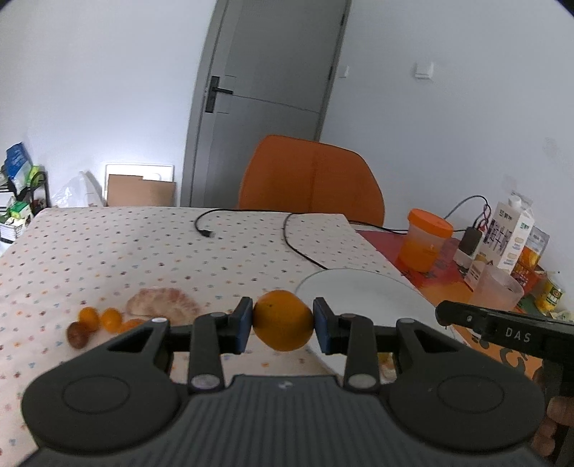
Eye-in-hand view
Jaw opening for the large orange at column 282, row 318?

3.5 centimeters

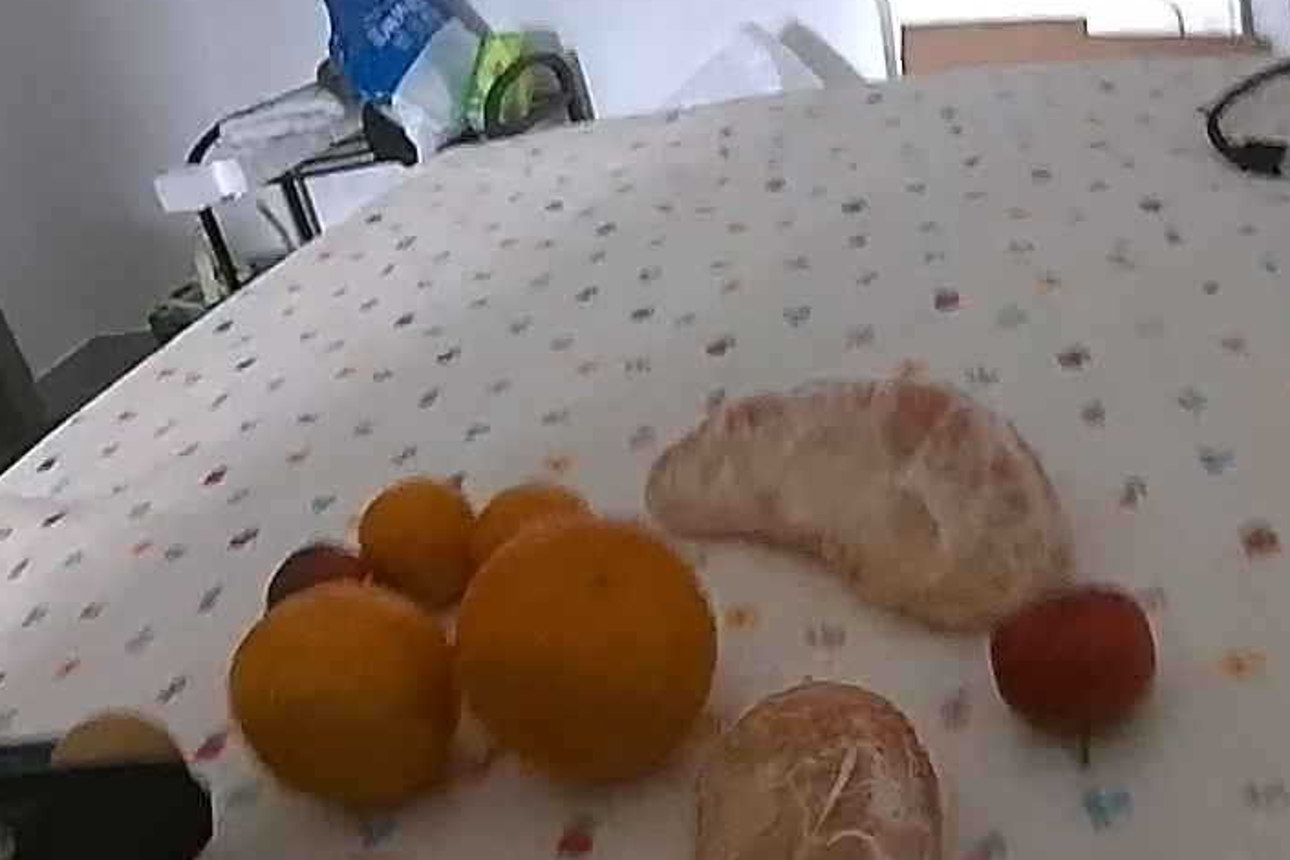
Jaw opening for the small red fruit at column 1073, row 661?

2.4 centimeters

